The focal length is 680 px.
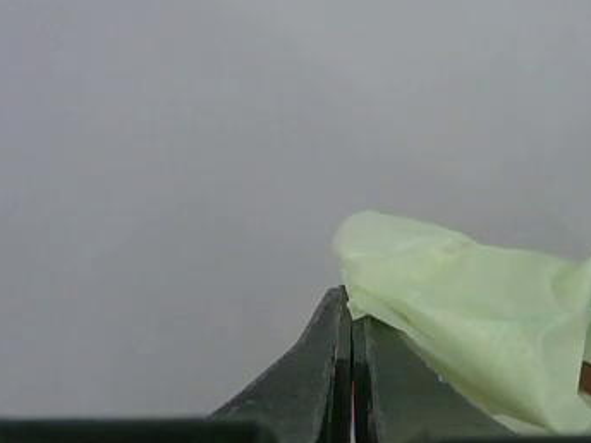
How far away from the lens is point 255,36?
0.332 metres

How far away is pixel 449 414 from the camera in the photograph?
81mm

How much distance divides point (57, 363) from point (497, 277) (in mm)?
416

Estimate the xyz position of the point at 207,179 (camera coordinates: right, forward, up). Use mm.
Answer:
(-48, 382, 24)

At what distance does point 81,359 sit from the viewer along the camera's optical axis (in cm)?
47.1

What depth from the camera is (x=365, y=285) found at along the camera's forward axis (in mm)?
125

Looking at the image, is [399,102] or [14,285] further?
[14,285]

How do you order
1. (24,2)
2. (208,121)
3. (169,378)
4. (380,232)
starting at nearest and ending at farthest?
(380,232), (24,2), (208,121), (169,378)

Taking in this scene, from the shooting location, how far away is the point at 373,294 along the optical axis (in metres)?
0.124

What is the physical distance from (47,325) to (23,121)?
151 millimetres

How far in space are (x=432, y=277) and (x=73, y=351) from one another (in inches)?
15.55

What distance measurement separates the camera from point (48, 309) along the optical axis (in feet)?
1.451

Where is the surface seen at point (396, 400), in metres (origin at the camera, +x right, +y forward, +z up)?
(0.013, 0.087, -0.023)

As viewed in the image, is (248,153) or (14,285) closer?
(248,153)

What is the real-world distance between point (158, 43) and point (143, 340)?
0.210 metres

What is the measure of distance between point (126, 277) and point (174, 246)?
0.040 metres

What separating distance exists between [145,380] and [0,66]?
0.239 meters

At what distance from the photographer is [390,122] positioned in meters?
0.359

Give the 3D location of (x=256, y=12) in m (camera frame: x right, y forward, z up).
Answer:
(-0.018, 0.324, 0.100)

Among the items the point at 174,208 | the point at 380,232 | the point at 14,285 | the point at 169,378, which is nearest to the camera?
the point at 380,232

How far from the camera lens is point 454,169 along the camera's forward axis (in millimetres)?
376

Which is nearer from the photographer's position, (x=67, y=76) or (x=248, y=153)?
(x=67, y=76)

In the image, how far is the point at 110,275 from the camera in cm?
42.5
